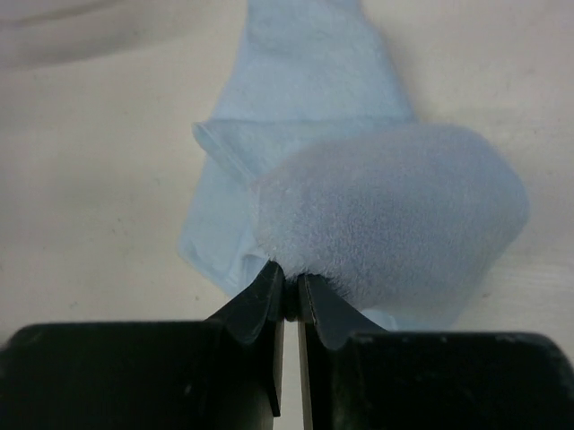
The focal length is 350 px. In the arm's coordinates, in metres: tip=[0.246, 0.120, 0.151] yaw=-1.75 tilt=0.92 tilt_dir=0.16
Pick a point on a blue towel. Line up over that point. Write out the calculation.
Blue towel: pixel (314, 81)
Spot straight below the gripper: (364, 239)
Error right in the picture ≈ -0.038 m
Error up in the picture ≈ 0.124 m
Picture right, in the arm's axes = (cos(yaw), sin(yaw)) = (cos(-1.75), sin(-1.75)) = (-0.178, -0.984)
Picture up, in the arm's axes = (-sin(yaw), cos(yaw)) = (0.984, -0.178)
Move = error right × picture right + error up × picture up = -0.038 × (-0.178, -0.984) + 0.124 × (0.984, -0.178) = (0.129, 0.015) m
New position = tip + move = (0.246, 0.120) + (0.129, 0.015) = (0.375, 0.135) m
Length of the move = √(0.129² + 0.015²) = 0.130 m
Lined up before moving (within 0.02 m)? 0.130 ≥ 0.02, so no
